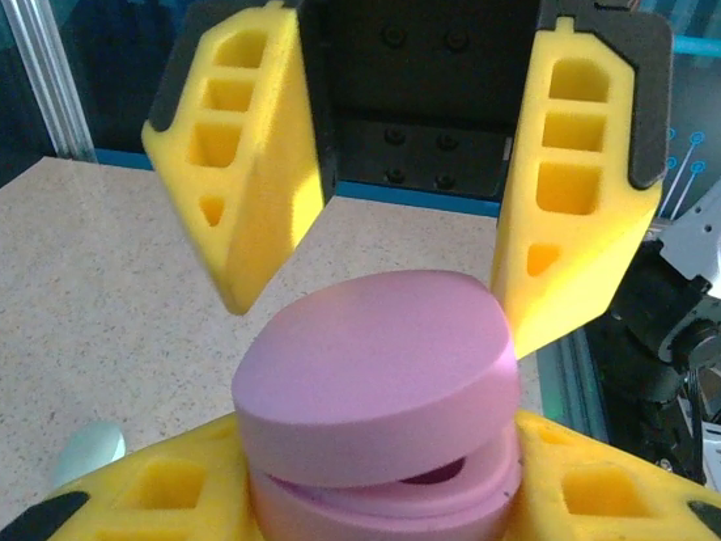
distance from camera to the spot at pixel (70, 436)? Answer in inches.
16.7 in.

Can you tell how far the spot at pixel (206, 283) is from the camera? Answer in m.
0.568 m.

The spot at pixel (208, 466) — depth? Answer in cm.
6.9 cm.

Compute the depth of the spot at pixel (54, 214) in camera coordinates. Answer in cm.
65.4 cm.

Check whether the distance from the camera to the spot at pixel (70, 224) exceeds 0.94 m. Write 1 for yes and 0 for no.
0

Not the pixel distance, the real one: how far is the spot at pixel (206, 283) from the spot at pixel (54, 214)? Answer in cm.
25.0 cm.

